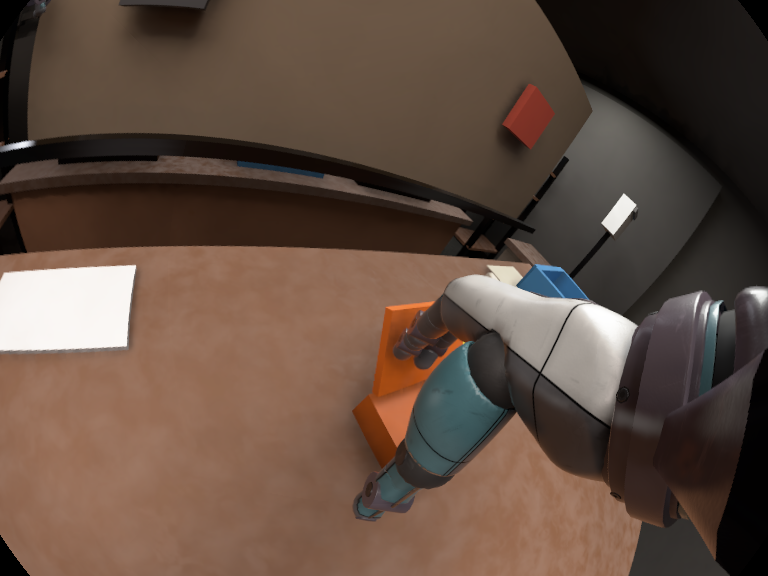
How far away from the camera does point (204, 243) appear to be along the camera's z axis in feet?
3.985

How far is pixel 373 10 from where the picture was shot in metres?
0.334

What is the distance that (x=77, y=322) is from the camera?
0.569ft

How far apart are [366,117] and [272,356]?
0.523 metres

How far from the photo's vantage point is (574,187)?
2.110m

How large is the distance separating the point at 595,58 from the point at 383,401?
10.476 feet

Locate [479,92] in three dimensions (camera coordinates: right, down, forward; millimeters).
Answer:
(259, -530, 584)

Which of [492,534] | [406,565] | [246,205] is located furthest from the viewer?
[246,205]

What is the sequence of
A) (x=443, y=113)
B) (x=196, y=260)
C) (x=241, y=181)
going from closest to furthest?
(x=196, y=260)
(x=443, y=113)
(x=241, y=181)

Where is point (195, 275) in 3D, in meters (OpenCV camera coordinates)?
(-0.266, -0.018, 0.326)

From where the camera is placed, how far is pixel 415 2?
0.339 m

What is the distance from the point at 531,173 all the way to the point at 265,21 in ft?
3.550

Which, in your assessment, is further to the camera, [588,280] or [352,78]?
[588,280]

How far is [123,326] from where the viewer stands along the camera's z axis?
21.3 centimetres

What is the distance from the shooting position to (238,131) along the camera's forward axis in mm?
423

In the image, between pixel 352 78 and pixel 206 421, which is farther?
pixel 352 78

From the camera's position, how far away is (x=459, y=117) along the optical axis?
24.84 inches

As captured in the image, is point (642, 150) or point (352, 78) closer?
point (352, 78)

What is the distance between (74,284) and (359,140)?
61.4 cm

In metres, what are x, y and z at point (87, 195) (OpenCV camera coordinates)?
(-1.298, -0.405, 0.644)

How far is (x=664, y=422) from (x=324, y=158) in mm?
575

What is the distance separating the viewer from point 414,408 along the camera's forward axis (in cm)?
10.6

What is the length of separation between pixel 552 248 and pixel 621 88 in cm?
194.9
